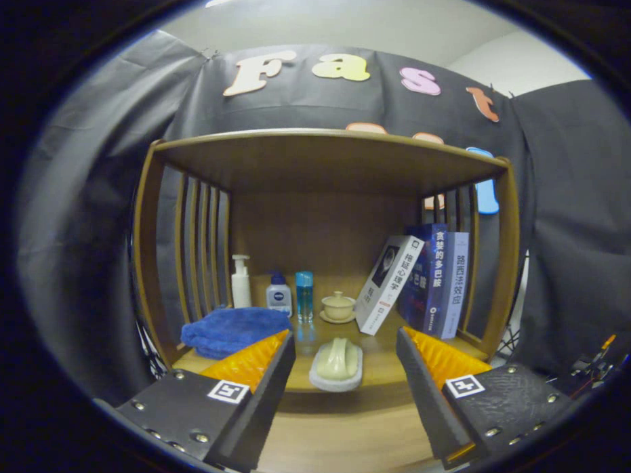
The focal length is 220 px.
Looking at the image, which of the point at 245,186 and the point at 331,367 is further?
the point at 245,186

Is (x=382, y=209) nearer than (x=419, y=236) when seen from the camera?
No

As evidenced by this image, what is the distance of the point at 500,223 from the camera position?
26.9 centimetres

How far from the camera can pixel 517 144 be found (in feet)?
2.22

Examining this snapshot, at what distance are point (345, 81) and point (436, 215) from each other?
69.2 cm

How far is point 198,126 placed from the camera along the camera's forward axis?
24.75 inches

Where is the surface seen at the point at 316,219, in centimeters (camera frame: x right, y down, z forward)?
(0.3, -5.3, 58.8)

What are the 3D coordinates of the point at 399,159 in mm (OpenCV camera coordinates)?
(127, -140, 310)

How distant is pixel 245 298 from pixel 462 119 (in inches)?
43.21

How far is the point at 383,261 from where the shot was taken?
1.685ft

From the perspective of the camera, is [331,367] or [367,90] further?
[367,90]

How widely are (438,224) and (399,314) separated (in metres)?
0.29

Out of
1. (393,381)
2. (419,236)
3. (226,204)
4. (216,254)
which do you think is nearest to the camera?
(393,381)

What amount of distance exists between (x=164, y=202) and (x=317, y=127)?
0.57 meters

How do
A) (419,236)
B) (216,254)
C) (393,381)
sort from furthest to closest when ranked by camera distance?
(216,254) > (419,236) > (393,381)

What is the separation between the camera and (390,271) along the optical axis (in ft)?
1.43

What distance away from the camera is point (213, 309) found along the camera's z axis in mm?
440

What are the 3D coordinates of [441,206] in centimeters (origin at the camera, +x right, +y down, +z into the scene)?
(31.0, -9.1, 48.6)

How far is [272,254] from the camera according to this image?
58.7 cm

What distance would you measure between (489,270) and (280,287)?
2.460 ft

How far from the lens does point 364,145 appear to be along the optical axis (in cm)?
27.4

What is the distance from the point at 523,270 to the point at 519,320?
1.105 feet

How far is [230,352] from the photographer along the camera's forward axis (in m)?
0.28
